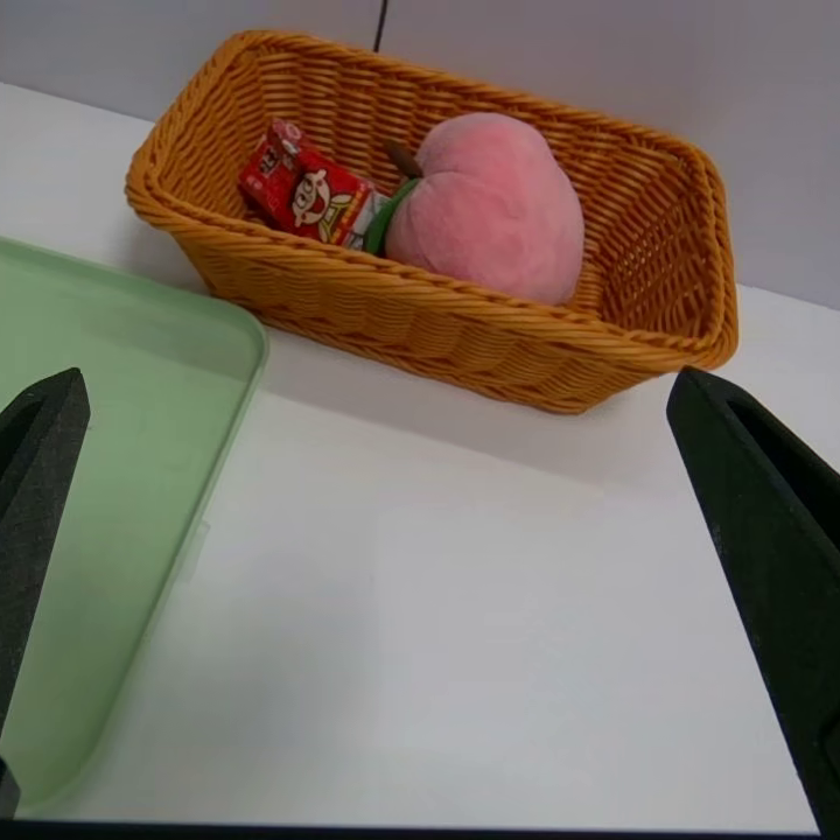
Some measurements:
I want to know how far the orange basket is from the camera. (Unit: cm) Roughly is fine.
Roughly 36 centimeters.

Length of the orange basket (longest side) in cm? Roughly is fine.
29 centimeters end to end.

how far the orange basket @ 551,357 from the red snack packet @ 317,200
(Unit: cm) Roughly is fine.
I'd say 15 centimeters.

